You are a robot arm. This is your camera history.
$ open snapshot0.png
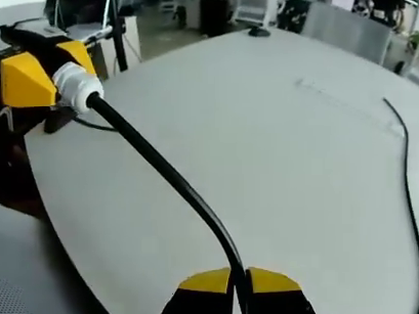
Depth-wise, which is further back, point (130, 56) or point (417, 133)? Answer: point (130, 56)
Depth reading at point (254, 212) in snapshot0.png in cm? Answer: 25.7
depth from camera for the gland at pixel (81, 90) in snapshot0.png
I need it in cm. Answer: 9.1
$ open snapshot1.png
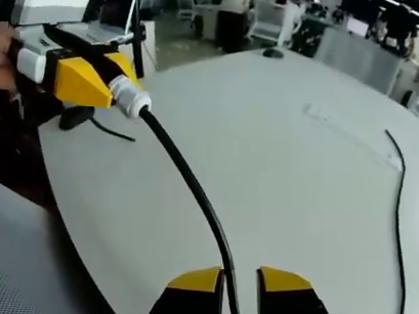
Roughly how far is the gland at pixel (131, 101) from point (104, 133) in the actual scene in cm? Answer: 35.9
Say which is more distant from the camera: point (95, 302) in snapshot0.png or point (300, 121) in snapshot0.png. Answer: point (300, 121) in snapshot0.png
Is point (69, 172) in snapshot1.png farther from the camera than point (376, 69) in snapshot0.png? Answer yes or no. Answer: no
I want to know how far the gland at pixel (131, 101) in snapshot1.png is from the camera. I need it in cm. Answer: 11.5
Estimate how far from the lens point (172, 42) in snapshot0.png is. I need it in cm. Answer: 316.8
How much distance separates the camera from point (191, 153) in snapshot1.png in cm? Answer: 38.6
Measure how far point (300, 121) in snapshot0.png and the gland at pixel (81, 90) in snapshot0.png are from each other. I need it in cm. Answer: 38.0
